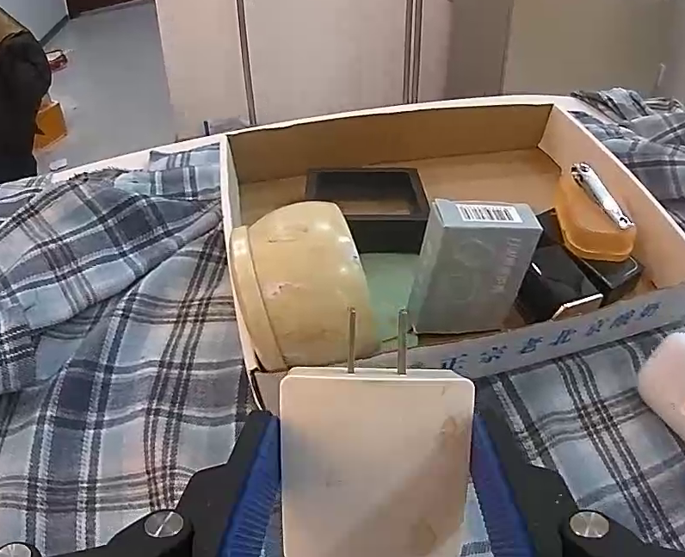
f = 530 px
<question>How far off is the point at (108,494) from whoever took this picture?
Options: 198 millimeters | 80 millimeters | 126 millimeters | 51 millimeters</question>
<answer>198 millimeters</answer>
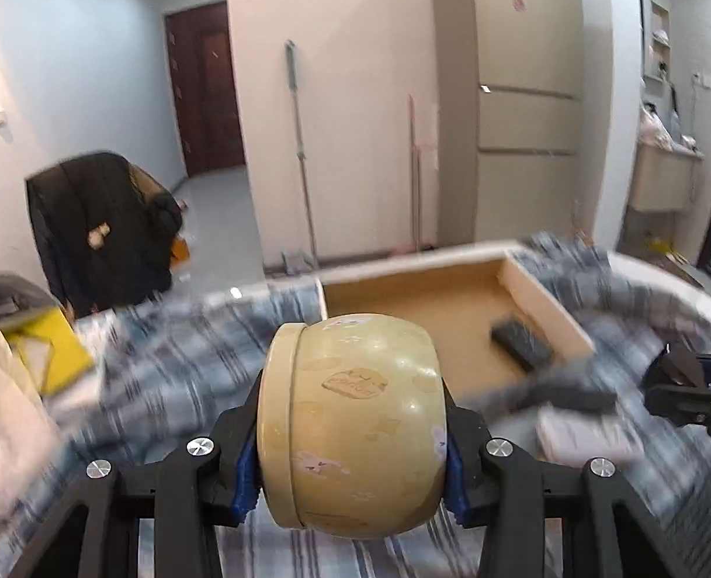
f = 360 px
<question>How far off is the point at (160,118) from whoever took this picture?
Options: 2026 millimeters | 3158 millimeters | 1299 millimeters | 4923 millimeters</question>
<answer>3158 millimeters</answer>
